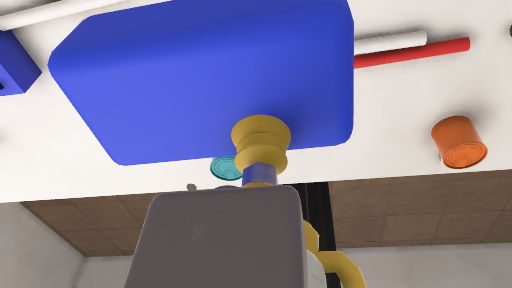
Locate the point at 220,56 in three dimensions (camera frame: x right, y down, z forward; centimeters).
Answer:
(-1.2, -2.9, 10.9)

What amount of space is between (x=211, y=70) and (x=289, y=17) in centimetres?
3.1

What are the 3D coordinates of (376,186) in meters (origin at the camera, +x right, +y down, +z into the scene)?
(0.741, 0.261, 2.058)

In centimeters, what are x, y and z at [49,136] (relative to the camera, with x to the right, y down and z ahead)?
(-37.8, -1.4, 61.3)

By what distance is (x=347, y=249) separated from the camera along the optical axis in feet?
8.680

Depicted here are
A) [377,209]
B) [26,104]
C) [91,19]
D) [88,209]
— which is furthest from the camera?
[88,209]

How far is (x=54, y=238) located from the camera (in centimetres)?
269.5

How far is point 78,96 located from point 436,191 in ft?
7.516

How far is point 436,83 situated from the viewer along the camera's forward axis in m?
0.488

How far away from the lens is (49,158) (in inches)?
25.95

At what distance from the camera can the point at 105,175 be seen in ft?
2.266

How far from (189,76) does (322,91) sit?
46mm

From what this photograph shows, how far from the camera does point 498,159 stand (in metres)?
0.598

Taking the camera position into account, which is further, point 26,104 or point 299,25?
point 26,104

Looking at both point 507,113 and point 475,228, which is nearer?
point 507,113

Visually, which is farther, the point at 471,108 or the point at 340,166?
the point at 340,166

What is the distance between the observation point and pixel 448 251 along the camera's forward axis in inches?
98.43

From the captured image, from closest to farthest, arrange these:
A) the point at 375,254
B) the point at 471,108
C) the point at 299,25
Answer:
1. the point at 299,25
2. the point at 471,108
3. the point at 375,254

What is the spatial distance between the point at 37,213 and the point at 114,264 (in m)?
0.784

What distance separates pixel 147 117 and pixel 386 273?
2.723 m

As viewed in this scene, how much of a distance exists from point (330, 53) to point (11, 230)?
2875 mm

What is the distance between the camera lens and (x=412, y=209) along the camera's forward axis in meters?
2.218

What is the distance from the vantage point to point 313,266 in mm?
85
